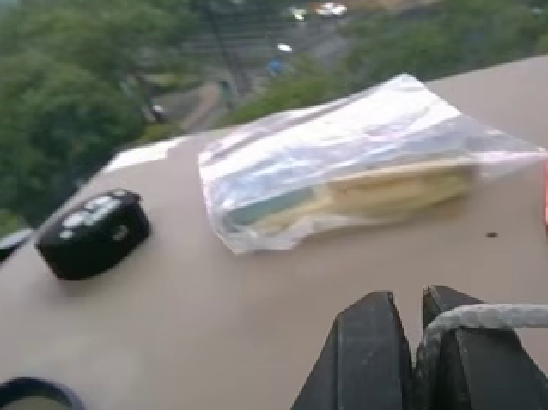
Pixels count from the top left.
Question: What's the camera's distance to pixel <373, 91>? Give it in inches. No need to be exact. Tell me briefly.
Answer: From where the picture was taken, pixel <373, 91> is about 23 in away.

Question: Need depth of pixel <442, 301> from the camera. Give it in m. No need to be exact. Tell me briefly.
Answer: From the lens, pixel <442, 301> is about 0.08 m away.

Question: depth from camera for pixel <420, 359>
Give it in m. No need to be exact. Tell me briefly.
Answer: From the viewpoint of this photo, pixel <420, 359> is 0.08 m away.

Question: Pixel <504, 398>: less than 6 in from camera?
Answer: Yes.

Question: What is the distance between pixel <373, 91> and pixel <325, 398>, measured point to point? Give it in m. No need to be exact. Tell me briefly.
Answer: From pixel <373, 91> to pixel <325, 398> it is 0.52 m.

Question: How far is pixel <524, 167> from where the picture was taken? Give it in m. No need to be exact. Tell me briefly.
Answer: Relative to the camera, pixel <524, 167> sits at a depth of 0.37 m.

